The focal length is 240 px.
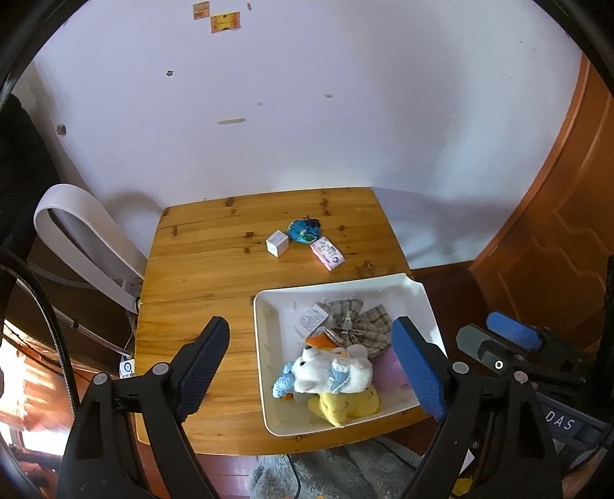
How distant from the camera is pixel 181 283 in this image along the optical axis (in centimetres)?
46.8

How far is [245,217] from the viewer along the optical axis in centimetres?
59.4

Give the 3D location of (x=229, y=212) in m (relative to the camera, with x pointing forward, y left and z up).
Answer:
(0.601, 0.203, 0.123)

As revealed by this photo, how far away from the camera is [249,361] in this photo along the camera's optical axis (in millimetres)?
389

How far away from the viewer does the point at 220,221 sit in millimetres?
581

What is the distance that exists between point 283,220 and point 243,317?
273 millimetres

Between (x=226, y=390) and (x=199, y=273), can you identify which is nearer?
(x=226, y=390)

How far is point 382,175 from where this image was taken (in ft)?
2.117

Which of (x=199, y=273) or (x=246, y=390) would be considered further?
(x=199, y=273)

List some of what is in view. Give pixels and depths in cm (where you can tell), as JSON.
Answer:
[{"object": "small wooden table", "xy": [215, 276], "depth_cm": 48.5}, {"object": "paper tag", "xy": [313, 319]}, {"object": "purple plush", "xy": [388, 369]}, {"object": "grey rug", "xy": [326, 472]}, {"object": "white tray", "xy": [269, 369]}, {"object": "wooden door", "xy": [557, 238]}]

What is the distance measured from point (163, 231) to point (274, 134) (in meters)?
0.377

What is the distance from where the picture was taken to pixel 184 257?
507 mm

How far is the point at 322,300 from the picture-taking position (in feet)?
1.470

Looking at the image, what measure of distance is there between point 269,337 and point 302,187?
1.392 ft

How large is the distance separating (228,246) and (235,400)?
342 millimetres

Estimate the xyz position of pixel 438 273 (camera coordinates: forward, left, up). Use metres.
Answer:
(1.207, -0.766, -0.082)

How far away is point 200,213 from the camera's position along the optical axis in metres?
0.592
